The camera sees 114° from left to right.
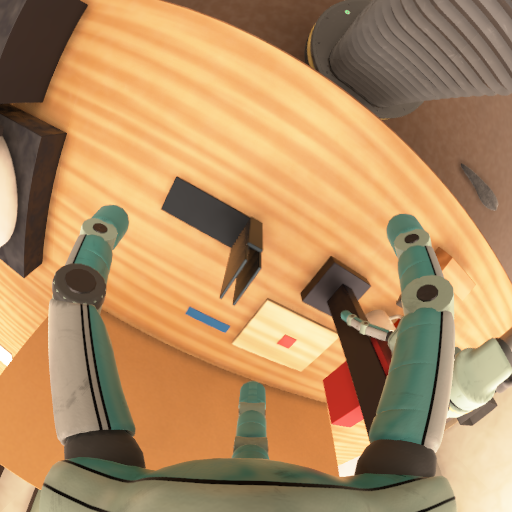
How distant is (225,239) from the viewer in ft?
1.771

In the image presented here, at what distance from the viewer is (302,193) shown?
1.644 ft

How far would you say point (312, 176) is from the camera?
48.5 cm

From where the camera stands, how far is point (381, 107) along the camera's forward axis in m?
0.800

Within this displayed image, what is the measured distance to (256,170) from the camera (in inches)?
18.99

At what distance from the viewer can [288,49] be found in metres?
0.915

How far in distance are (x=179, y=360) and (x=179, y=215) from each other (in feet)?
1.376

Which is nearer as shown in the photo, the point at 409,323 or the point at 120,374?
the point at 409,323

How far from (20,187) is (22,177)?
0.086 feet

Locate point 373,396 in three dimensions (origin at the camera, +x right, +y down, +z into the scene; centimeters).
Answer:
(17.3, 20.7, 31.5)

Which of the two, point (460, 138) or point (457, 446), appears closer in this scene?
point (460, 138)

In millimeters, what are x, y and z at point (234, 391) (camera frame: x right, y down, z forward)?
(-63, 400, 688)

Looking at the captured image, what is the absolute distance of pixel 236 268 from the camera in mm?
377

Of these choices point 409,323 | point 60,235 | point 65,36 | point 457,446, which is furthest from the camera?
point 457,446

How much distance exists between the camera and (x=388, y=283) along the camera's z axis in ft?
1.949

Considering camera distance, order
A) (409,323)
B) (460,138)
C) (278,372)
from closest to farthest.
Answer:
1. (409,323)
2. (278,372)
3. (460,138)

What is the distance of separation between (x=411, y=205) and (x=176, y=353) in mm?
729

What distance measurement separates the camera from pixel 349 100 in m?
0.412

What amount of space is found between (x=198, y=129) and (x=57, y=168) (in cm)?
37.0

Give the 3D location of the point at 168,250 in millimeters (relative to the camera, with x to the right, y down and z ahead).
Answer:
(-198, -12, 562)

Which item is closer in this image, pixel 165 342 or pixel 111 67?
pixel 111 67

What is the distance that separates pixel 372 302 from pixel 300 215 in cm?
31.1

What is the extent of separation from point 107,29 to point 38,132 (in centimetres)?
26.4
